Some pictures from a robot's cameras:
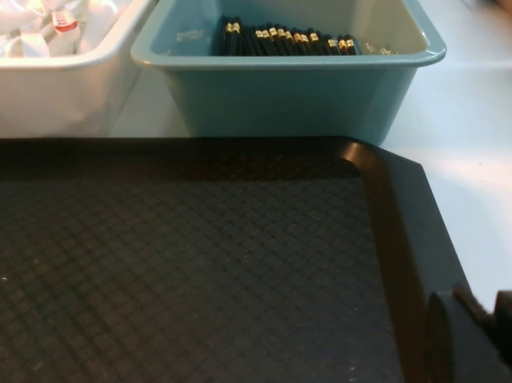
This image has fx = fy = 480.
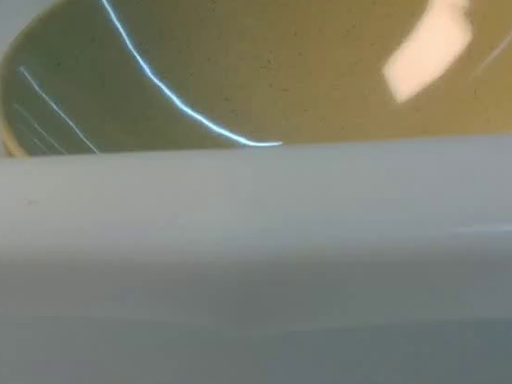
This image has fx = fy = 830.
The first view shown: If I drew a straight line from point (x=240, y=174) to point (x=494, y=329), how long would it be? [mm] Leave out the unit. 307
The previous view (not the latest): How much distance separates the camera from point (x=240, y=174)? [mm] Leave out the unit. 386
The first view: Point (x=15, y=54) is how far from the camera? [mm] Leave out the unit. 409
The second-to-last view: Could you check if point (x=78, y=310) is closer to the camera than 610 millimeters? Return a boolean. true
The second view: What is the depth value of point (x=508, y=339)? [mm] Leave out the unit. 172
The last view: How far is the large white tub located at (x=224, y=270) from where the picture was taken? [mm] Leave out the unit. 131
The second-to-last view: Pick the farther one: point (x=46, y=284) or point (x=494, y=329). point (x=46, y=284)
